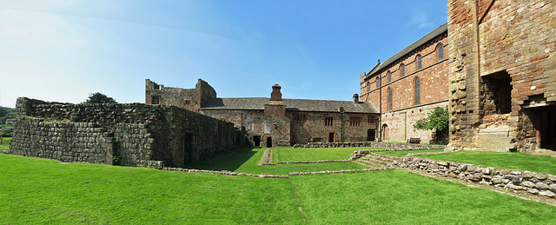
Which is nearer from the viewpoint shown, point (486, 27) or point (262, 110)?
point (486, 27)

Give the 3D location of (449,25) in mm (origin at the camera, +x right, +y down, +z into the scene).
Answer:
(10725, -5431, 13070)

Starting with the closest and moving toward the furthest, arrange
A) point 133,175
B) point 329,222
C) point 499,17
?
point 329,222 < point 133,175 < point 499,17

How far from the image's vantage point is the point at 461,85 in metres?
12.0

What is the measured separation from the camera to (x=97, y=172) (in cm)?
689

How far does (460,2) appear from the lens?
40.3 ft

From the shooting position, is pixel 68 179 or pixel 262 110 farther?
pixel 262 110

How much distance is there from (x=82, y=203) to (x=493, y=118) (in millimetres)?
16574

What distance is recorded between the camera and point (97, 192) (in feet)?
17.4

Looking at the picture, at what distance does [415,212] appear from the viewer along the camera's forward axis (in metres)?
5.04

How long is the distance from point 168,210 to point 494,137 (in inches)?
559

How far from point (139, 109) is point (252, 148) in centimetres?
1771

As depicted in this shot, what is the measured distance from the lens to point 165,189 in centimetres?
594

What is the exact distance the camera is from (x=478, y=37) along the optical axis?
11.3m

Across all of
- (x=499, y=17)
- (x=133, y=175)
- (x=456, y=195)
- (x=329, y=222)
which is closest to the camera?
(x=329, y=222)

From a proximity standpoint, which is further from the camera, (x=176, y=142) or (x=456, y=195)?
(x=176, y=142)

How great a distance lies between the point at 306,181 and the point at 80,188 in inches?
265

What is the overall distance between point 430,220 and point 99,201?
7.54 meters

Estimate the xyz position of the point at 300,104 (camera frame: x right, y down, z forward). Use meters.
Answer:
(3.66, -1.29, 34.56)

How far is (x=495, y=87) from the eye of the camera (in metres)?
11.3

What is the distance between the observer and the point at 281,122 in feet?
101

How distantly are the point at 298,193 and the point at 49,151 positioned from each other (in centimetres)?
1217

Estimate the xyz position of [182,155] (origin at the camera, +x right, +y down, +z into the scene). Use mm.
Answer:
(-5133, 2344, 11281)
